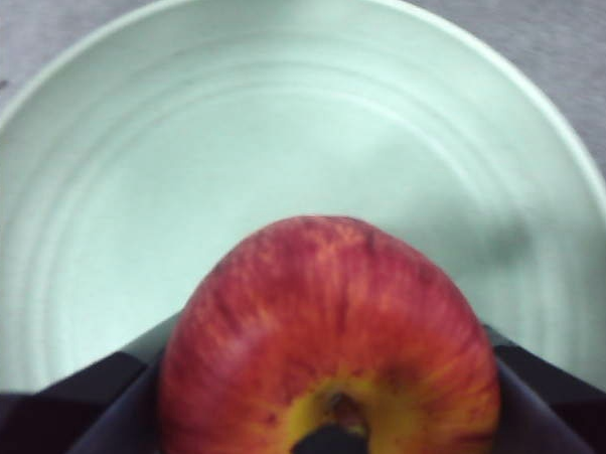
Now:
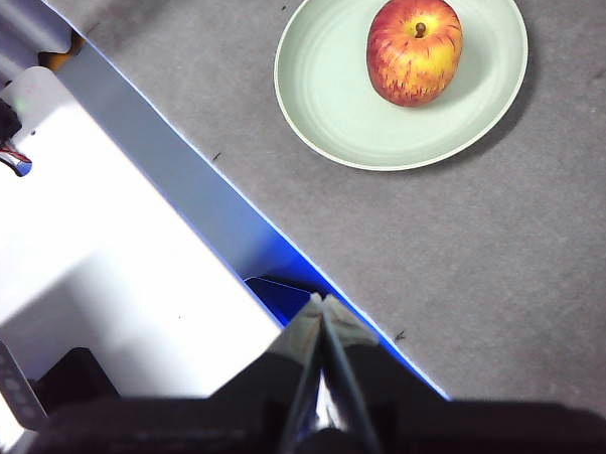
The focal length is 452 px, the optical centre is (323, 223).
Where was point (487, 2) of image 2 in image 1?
[512, 131]
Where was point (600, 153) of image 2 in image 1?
out of view
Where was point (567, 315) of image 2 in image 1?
out of view
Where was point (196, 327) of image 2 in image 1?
out of view
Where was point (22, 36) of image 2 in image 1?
out of view
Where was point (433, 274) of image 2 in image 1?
out of view
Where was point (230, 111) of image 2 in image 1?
out of view
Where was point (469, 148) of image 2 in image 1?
out of view
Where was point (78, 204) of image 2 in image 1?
out of view
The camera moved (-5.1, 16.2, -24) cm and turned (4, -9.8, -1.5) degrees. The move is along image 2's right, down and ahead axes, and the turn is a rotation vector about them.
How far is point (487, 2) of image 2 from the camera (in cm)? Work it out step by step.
Match in image 1: (512, 131)
Lens distortion: small
Corrected for the turn = (512, 131) rotated by (-4, 9.8, 1.5) degrees = (610, 163)
Disparity in y = 163 - 2 = 161 px
Pixels from centre = 163 - 223 = -60 px
Depth = (focal length * move down - pixels from centre * move ahead) / disparity = (452 * 16.2 - (-60) * (-24)) / 161 = (7322.4 - 1440) / 161 = 5882.4 / 161 = 36.5 cm
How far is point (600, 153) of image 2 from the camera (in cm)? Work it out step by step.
Match in image 1: out of view, so can't triangulate
Depth ~ 33.2 cm
